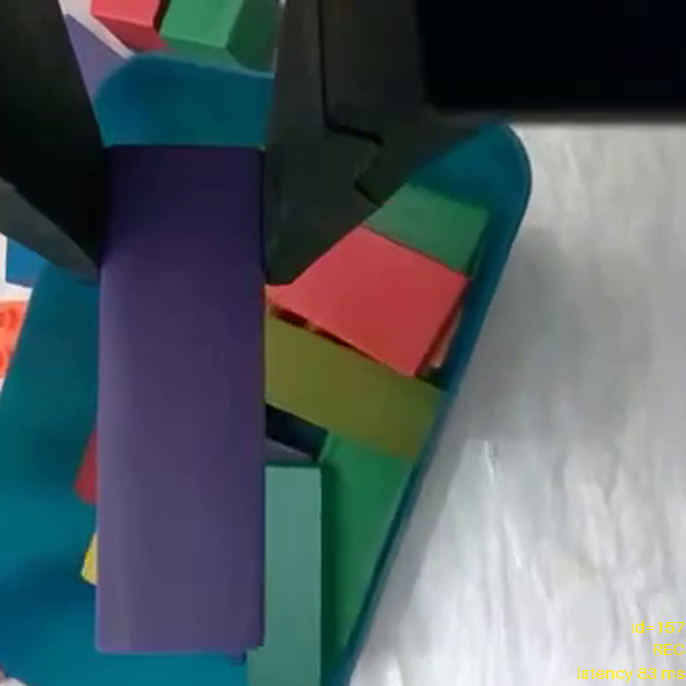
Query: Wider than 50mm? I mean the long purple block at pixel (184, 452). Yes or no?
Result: no
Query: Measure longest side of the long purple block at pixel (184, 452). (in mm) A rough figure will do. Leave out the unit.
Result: 72
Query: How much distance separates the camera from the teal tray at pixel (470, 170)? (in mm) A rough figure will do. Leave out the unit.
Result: 166
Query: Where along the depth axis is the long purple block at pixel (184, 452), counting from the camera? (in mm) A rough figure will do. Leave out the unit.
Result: 92
